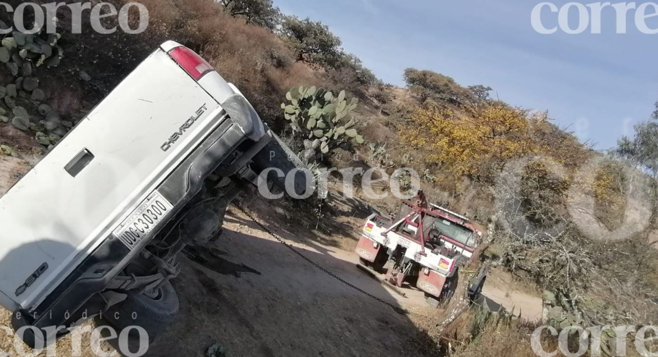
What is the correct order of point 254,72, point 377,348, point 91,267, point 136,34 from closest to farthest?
point 91,267 → point 377,348 → point 136,34 → point 254,72

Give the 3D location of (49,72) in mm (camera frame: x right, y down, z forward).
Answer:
(-5867, -2212, 8805)

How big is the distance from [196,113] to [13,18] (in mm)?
7639

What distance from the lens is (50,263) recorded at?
2961 mm

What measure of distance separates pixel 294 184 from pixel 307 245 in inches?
258

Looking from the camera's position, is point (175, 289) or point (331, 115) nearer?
point (175, 289)

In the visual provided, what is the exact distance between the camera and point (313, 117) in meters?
12.0

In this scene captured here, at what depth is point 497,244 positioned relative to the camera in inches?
282

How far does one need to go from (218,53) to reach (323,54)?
16424mm

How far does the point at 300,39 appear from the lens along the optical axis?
96.6 feet

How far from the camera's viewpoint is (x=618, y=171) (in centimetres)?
1702

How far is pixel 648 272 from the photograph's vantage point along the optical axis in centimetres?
699

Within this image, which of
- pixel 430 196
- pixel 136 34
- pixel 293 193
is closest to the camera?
pixel 293 193

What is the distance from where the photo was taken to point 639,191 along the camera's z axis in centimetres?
1466

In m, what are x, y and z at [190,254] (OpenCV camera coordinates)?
(-1.93, 1.05, 5.86)

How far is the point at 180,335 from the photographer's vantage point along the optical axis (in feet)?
14.2

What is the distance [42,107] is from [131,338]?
6431mm

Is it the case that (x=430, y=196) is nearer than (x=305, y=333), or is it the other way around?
(x=305, y=333)

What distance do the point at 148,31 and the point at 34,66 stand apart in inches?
140

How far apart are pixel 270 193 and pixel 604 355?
4253 mm

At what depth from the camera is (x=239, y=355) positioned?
4.43 metres

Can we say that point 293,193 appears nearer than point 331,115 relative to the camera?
Yes

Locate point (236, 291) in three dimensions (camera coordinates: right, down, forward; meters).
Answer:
(-1.23, 1.49, 5.54)
